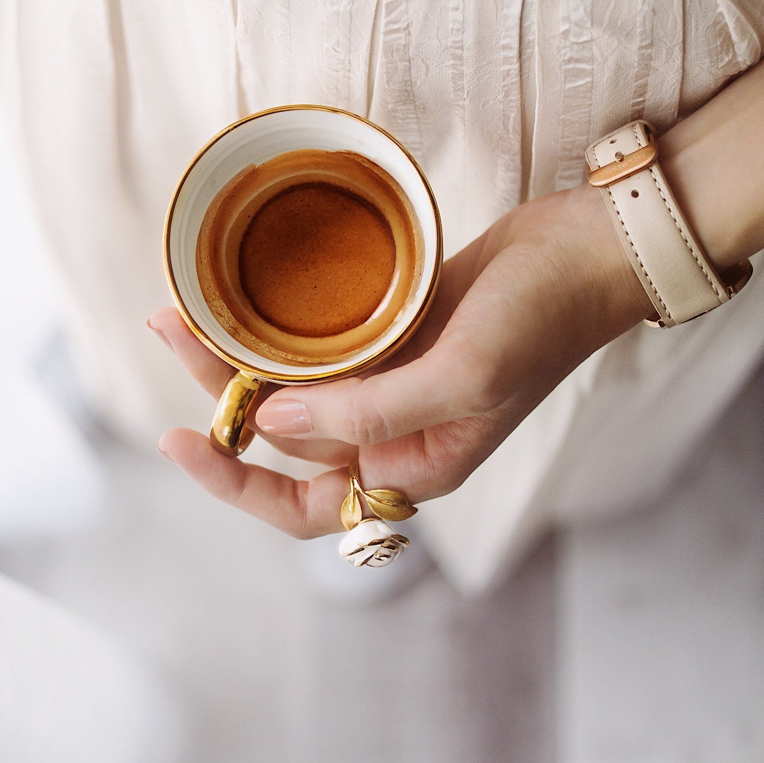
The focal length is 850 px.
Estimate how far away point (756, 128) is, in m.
0.187
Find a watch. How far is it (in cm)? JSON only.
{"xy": [657, 228], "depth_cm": 19.2}
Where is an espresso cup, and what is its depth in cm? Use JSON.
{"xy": [253, 298], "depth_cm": 21.6}
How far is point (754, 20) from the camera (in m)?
0.181
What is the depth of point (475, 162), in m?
0.214
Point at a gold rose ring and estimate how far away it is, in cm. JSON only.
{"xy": [374, 529], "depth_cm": 21.2}
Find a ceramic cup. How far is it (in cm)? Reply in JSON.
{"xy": [204, 191], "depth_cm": 20.0}
